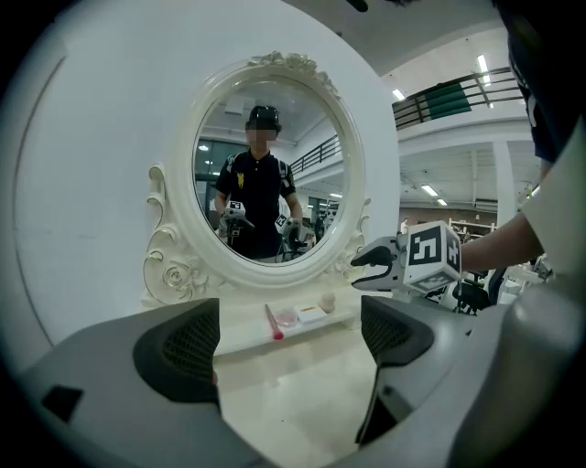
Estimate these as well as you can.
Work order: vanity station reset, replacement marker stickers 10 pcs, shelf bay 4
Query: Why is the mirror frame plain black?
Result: It isn't, the frame is white with carved decoration.
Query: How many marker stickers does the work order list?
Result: 10 pcs
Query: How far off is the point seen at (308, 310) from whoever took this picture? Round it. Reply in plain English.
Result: The depth of the point seen at (308, 310) is 12 inches.
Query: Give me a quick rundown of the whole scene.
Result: Two dark gripper jaws in the foreground face a white dressing table with a carved mirror, and a person in a dark shirt and cap is reflected in it. A few small items sit on the ledge below, and another gripper with black-and-white markers is held out on the right. Behind is a large indoor space with ceiling lights and an upper-level railing.
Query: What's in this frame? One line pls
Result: A wrist-camera view of a white vanity with an ornate mirror, a few small items on its ledge, and a second gripper off to the right.
